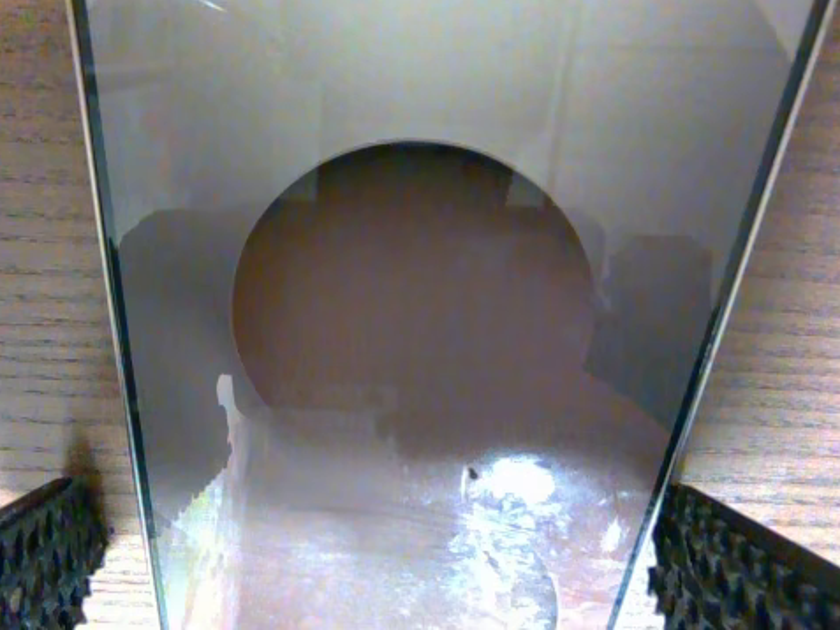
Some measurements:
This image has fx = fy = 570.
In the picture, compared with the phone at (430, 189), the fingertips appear lower.
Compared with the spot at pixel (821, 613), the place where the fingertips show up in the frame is higher.
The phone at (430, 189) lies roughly 5.5 centimetres from the fingertips.
